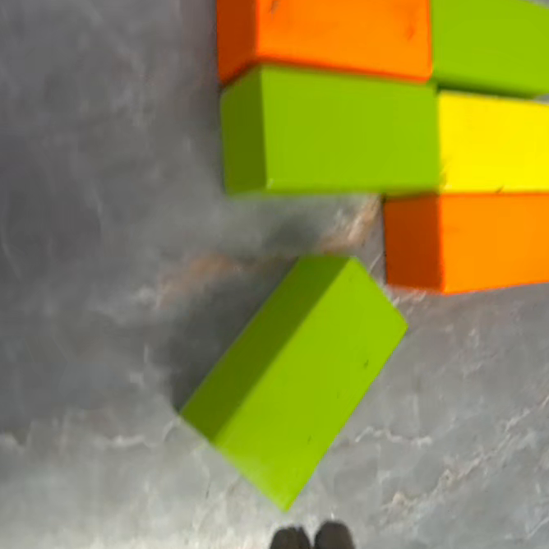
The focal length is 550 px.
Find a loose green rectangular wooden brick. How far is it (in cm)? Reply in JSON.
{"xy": [292, 380], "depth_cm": 14.4}
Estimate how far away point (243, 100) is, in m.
0.152
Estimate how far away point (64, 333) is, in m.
0.146
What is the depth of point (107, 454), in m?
0.150
